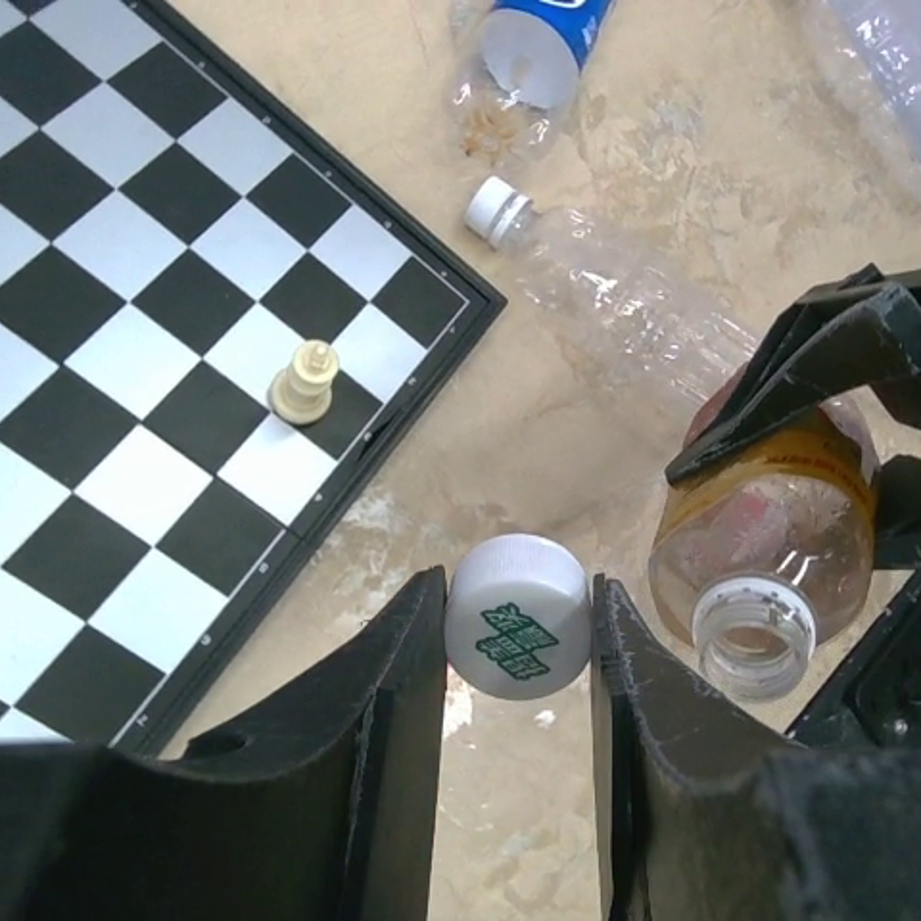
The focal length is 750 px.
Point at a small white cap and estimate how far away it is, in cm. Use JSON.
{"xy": [519, 595], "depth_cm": 13.2}
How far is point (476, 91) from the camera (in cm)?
42.6
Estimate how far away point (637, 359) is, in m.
0.440
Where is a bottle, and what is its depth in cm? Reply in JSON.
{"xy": [528, 48], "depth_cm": 39.3}
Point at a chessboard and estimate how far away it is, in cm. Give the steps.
Pixel: (148, 231)
Edge pixels: (218, 50), (218, 670)
Span in pixels = 670 - 50 = 620 px
Real span ≈ 27.8 cm
Depth = focal length · real span / span in pixels = 750 · 27.8 / 620 = 33.6 cm
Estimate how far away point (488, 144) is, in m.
0.422
